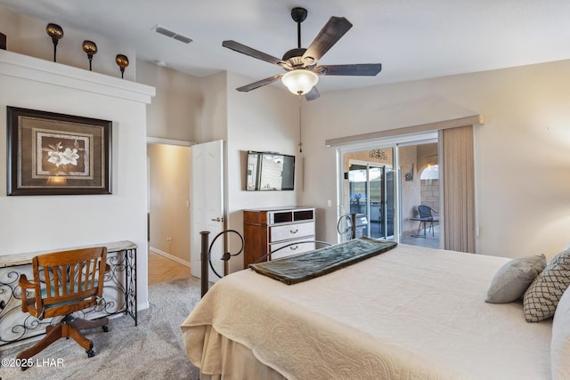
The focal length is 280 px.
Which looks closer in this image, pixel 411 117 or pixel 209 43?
pixel 209 43

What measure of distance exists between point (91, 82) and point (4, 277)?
1.94 m

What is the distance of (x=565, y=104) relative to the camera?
108 inches

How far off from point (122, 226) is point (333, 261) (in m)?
2.37

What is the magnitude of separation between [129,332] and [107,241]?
959mm

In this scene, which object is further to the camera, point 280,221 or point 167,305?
point 280,221

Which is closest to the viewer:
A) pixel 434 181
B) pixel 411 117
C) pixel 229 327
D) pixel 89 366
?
pixel 229 327

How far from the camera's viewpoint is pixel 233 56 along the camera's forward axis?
11.4ft

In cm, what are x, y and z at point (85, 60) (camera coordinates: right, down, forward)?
(-213, -139, 298)

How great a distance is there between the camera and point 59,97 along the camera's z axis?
8.80ft

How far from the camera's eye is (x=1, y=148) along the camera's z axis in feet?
7.92

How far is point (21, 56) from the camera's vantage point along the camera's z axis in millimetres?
2420

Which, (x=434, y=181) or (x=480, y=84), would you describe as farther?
(x=434, y=181)

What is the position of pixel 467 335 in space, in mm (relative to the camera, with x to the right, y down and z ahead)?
(741, 594, 1131)

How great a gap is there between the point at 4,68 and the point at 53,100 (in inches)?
15.1

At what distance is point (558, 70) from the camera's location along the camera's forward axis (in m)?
2.78

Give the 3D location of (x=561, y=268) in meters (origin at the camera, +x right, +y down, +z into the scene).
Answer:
(1.27, 0.36, 1.28)

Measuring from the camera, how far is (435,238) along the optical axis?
4.89 m

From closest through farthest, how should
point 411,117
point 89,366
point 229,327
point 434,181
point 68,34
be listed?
point 229,327
point 89,366
point 68,34
point 411,117
point 434,181

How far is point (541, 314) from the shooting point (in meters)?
1.21

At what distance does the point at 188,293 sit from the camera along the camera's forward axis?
367cm

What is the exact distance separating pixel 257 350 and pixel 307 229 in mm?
2959

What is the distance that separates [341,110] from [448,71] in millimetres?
1572
